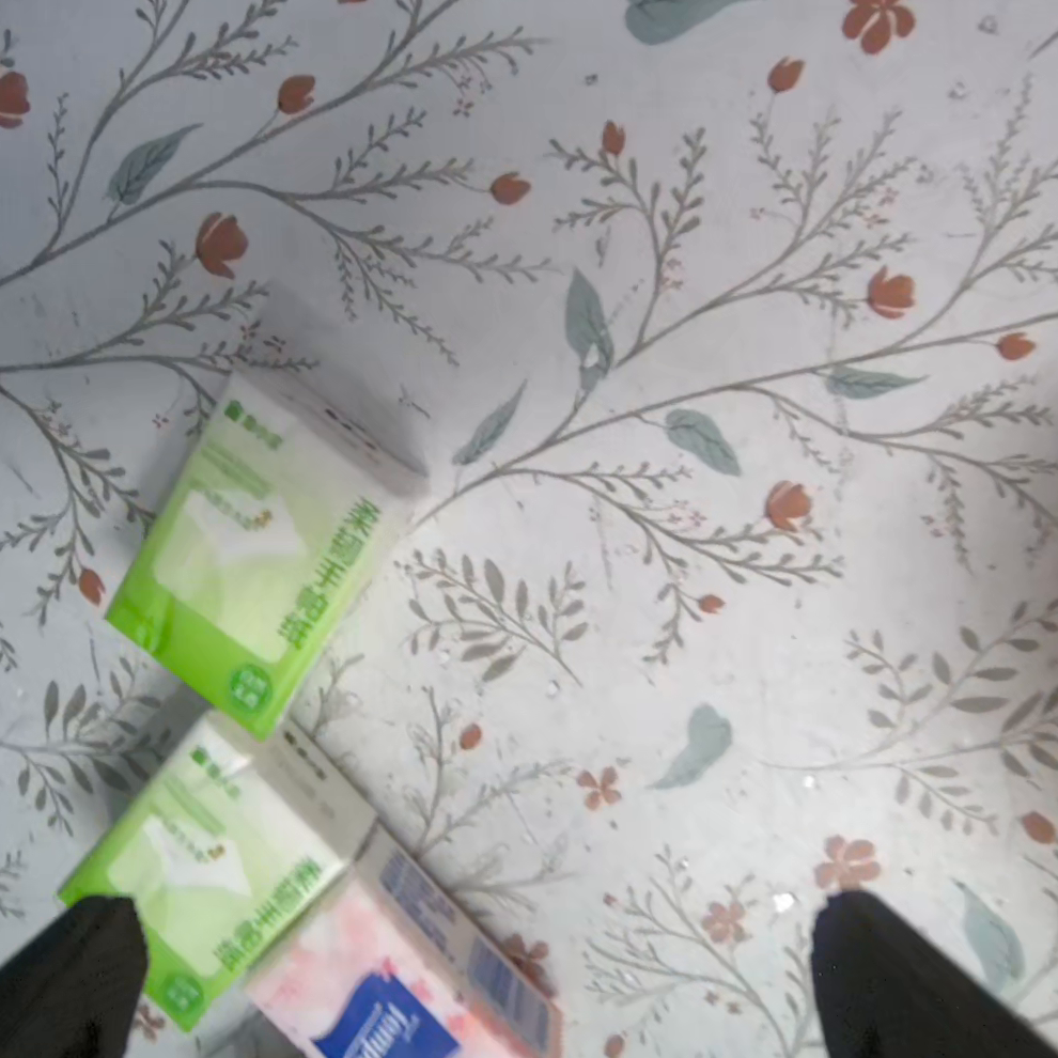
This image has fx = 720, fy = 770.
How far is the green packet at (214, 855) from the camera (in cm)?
18.5
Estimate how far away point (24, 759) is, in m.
0.23
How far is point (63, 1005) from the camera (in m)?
0.08
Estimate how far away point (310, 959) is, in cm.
19.0
